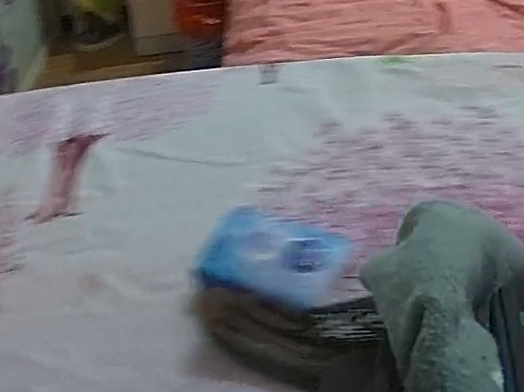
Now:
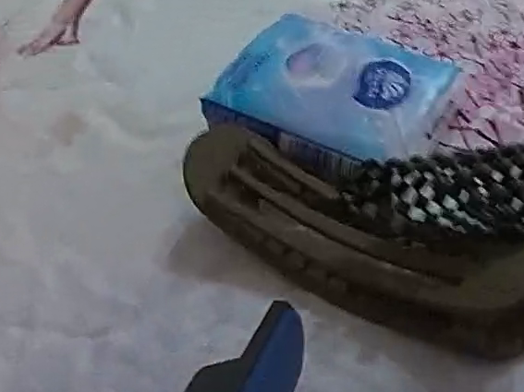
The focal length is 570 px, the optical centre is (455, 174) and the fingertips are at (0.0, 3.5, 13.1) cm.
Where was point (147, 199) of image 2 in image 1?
[164, 333]
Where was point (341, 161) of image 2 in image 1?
[286, 306]
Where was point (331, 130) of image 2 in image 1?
[278, 288]
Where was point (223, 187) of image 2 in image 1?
[218, 324]
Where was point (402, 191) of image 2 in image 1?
[323, 321]
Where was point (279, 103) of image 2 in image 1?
[244, 272]
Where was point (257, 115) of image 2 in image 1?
[232, 281]
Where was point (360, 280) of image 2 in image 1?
[310, 374]
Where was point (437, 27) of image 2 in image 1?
[332, 204]
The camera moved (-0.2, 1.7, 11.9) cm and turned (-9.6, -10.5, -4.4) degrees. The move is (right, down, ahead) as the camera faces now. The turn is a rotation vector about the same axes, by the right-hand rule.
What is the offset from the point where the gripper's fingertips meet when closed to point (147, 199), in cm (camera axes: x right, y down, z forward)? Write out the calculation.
Same point in image 1: (164, 333)
Lens distortion: too large to triangulate
Estimated depth ~ 16.3 cm
Right of the camera ~ -9.9 cm
Down from the camera ~ 0.8 cm
From the fingertips = (right, down, depth) - fingertips = (-9.9, 0.8, 16.3) - (0.0, 3.5, 13.1) = (-9.9, -2.7, 3.2) cm
Between the fingers? no
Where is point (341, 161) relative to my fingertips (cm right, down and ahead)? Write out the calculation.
Same point in image 1: (286, 306)
Lens distortion: too large to triangulate
Estimated depth ~ 15.8 cm
Right of the camera = (x - centre x) * depth / focal length = (341 - 455) * 15.8 / 570 = -3.2 cm
Down from the camera = (y - centre y) * depth / focal length = (161 - 174) * 15.8 / 570 = -0.4 cm
From the fingertips = (right, down, depth) - fingertips = (-3.2, -0.4, 15.8) - (0.0, 3.5, 13.1) = (-3.2, -3.9, 2.7) cm
Between the fingers? no
